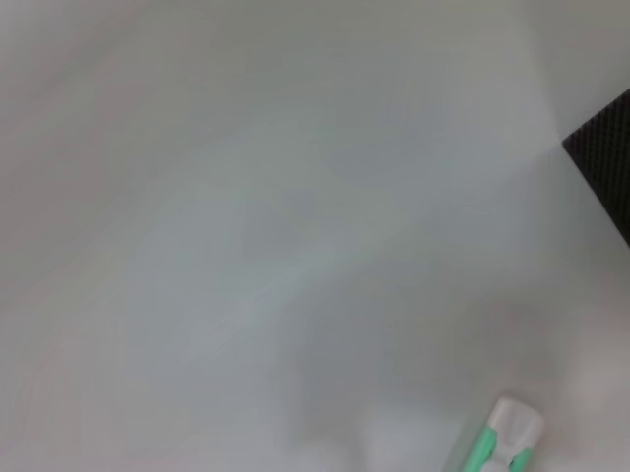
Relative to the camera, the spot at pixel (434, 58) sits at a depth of 8.3 in.
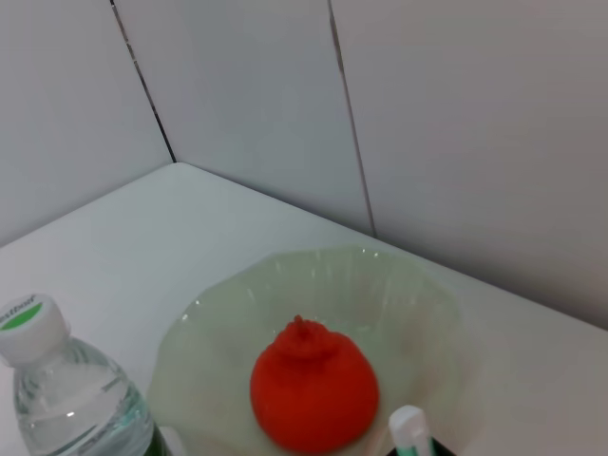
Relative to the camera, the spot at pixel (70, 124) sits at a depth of 30.3 in.
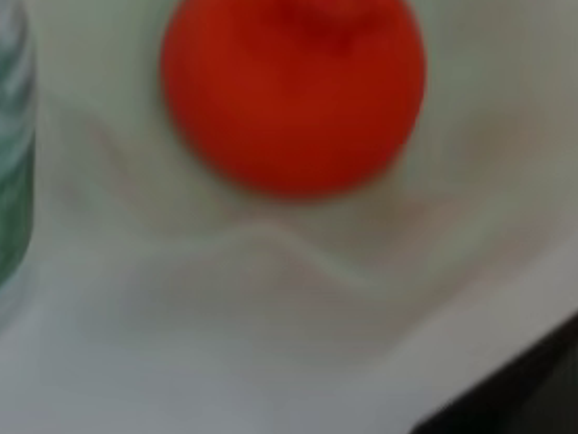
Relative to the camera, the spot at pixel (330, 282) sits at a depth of 15.9 in.
